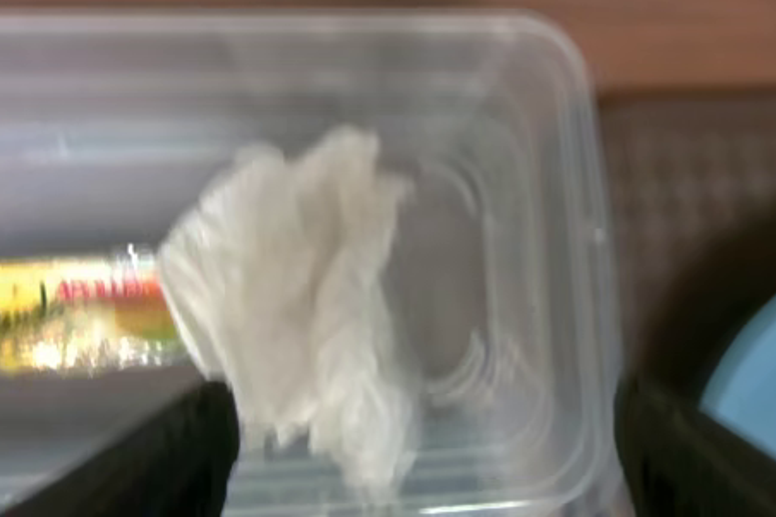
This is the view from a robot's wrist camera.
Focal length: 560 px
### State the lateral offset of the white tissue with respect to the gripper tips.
2.1 inches to the left

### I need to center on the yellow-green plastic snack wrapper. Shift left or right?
Left

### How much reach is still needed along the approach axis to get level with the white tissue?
~4.2 inches

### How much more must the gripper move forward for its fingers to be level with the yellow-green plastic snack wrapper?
~4.0 inches

